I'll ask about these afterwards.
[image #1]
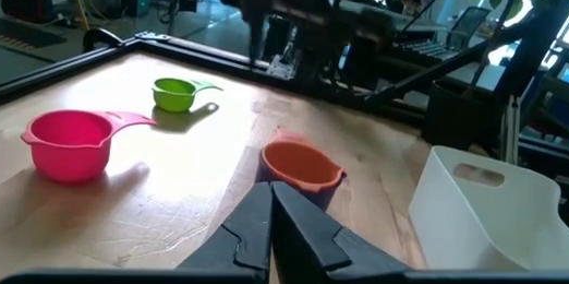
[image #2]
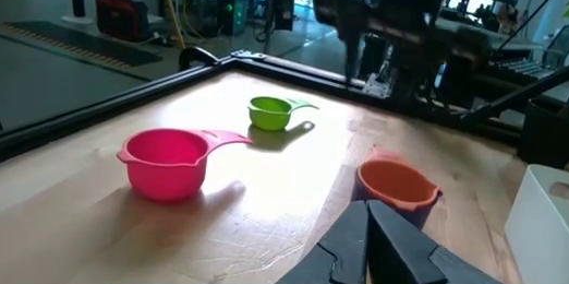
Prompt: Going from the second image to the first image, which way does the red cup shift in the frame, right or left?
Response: left

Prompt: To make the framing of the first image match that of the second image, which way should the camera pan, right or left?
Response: left

